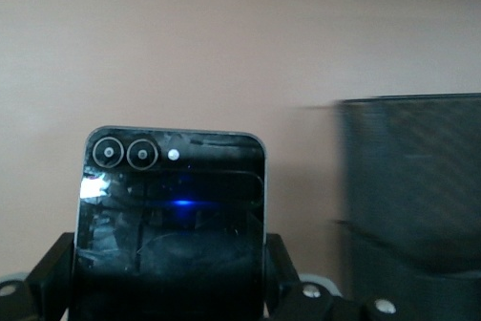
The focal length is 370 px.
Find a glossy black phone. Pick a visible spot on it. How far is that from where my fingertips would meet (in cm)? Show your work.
Where the fingertips would meet: pixel (173, 248), depth ~ 16.4 cm
Glossy black phone: pixel (171, 232), depth ~ 14.9 cm
Forward = object depth - fingertip depth = 14.9 - 16.4 = -1.5 cm
Right of the fingertips ~ 0.0 cm
Down from the fingertips ~ -1.2 cm
Total distance = sqrt(forward**2 + right**2 + down**2) = sqrt((-1.5)**2 + 0.0**2 + (-1.2)**2) = 1.9 cm
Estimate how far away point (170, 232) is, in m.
0.149
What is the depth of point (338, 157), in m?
0.417
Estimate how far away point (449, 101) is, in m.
0.439
